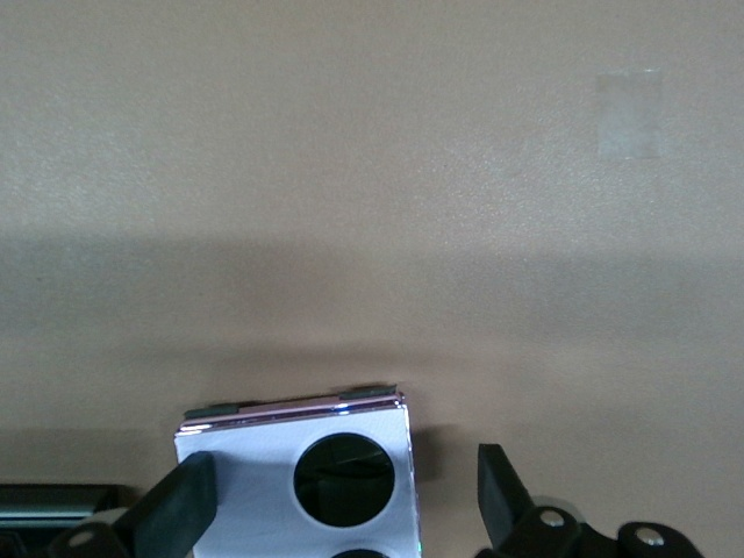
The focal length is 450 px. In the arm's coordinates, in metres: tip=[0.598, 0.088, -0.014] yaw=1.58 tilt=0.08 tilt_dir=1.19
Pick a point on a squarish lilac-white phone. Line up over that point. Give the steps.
Squarish lilac-white phone: at (308, 471)
Spot straight below the gripper: (347, 454)
Offset right in the image ~ -0.013 m
Offset up in the image ~ 0.005 m (measured parallel to the ground, though from here the point appears below the landing spot)
Image right, in the arm's axes = (cos(yaw), sin(yaw)) = (cos(1.58), sin(1.58)) = (-0.009, 1.000)
Image up, in the arm's axes = (-sin(yaw), cos(yaw)) = (-1.000, -0.009)
Move = offset right * image right + offset up * image up = -0.013 * (-0.009, 1.000) + 0.005 * (-1.000, -0.009) = (-0.005, -0.013) m
Target = tip + move = (0.598, 0.088) + (-0.005, -0.013) = (0.593, 0.075) m
Distance to move = sqrt((-0.005)**2 + (-0.013)**2) = 0.014 m
Lined up to begin with (within 0.02 m)? 0.014 < 0.02, so yes
